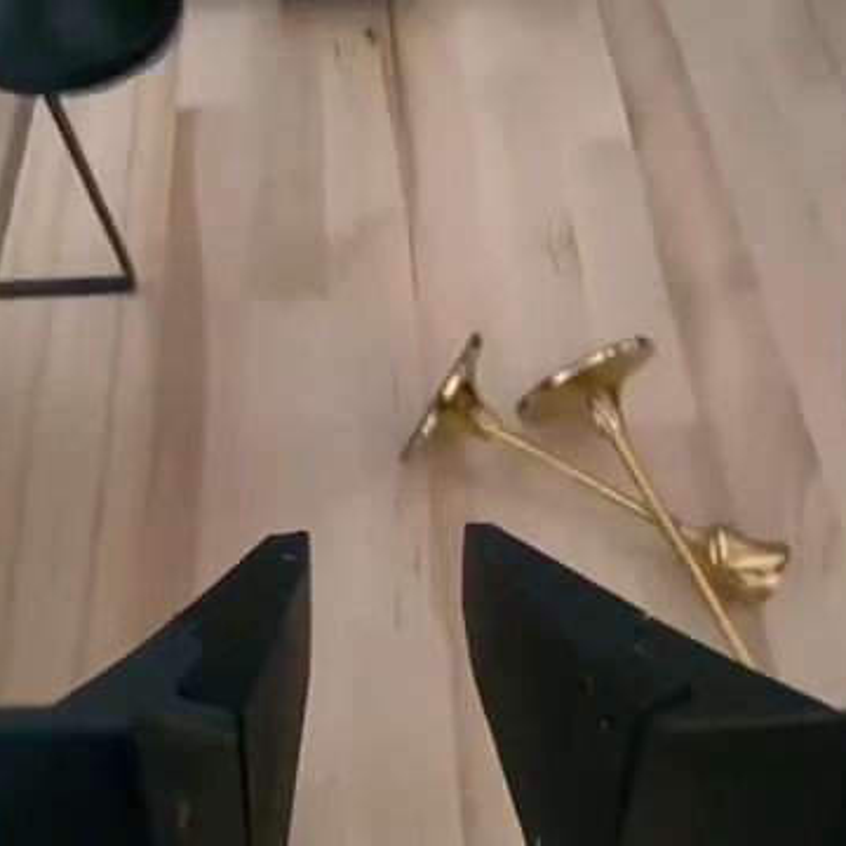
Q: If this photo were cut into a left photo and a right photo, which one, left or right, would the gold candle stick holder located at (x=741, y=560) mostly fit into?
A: right
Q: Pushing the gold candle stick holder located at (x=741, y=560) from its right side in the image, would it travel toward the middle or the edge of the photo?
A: the middle
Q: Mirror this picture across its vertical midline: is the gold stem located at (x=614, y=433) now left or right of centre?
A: left
